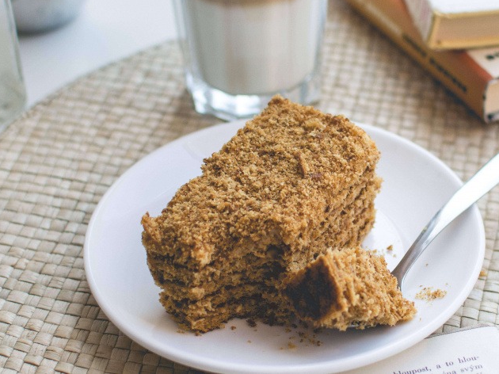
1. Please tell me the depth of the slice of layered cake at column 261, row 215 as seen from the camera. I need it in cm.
approximately 44.7 centimeters
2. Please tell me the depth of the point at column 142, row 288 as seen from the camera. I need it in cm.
approximately 47.0 centimeters
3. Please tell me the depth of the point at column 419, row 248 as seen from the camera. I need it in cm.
approximately 49.3 centimeters
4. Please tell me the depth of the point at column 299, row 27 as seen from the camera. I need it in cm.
approximately 57.0 centimeters
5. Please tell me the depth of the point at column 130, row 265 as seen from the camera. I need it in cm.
approximately 47.9 centimeters
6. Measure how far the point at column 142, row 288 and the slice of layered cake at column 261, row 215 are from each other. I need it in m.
approximately 0.063 meters
